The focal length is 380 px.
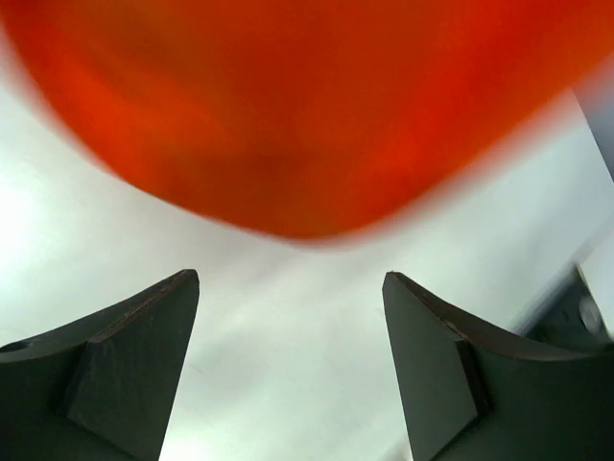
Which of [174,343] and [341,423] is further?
[341,423]

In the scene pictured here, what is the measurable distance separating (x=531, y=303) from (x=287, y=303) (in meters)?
0.251

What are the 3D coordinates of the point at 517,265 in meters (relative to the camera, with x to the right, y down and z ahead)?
(0.203, 0.027, 0.353)

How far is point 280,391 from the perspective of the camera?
0.241 meters

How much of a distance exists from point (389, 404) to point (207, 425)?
132 mm

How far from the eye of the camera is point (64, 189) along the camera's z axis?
0.666 ft

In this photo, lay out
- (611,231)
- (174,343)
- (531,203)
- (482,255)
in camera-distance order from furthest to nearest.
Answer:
(611,231), (531,203), (482,255), (174,343)

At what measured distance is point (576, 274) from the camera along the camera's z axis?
15.35 inches

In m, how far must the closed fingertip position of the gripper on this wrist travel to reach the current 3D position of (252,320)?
0.100

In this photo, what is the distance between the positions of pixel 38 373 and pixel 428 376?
0.084 m

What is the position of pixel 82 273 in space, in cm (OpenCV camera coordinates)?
(-12.0, 2.0, 20.2)

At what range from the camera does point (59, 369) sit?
0.067 metres

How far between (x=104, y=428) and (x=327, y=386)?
0.635 feet

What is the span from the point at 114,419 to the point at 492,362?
0.268 ft

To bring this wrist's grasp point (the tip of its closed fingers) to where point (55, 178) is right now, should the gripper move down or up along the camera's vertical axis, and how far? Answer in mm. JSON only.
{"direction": "up", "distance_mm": 49}

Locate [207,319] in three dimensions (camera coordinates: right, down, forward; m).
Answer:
(-0.058, 0.050, 0.227)

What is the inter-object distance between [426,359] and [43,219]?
20.2 cm

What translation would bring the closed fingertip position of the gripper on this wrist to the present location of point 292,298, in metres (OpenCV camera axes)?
(-0.002, 0.024, 0.103)

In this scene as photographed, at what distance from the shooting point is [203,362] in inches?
8.78

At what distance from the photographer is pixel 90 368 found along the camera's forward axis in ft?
0.249

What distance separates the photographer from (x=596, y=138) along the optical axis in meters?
0.443

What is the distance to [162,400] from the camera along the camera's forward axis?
4.46 inches

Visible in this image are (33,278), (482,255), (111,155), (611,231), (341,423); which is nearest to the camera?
(33,278)

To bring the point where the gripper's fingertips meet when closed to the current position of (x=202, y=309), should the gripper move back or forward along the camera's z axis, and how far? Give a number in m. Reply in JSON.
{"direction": "forward", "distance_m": 0.077}

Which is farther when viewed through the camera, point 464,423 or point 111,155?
point 111,155

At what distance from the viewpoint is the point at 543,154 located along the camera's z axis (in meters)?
0.394

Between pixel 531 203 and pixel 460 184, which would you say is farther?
pixel 531 203
